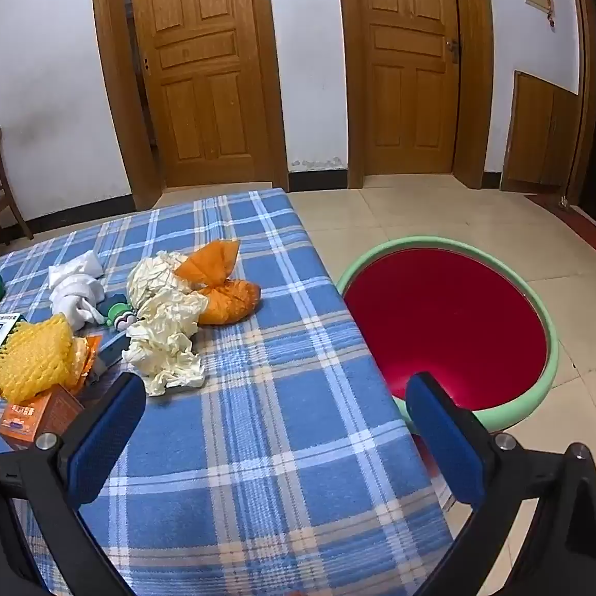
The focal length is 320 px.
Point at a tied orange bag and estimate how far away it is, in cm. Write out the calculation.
Pixel: (208, 267)
Endpoints: (202, 247), (236, 321)
Span in the image = √((236 − 202)² + (321 − 247)²) = 81 px
Actual span ≈ 6.5 cm
Depth = focal length × actual span / span in the image = 320 × 6.5 / 81 = 25.7 cm
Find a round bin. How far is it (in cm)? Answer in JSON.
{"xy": [431, 304], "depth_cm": 39.2}
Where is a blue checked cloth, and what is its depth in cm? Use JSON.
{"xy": [283, 476], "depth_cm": 15.5}
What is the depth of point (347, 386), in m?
0.198
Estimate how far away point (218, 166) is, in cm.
198.1
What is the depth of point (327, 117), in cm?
155.7
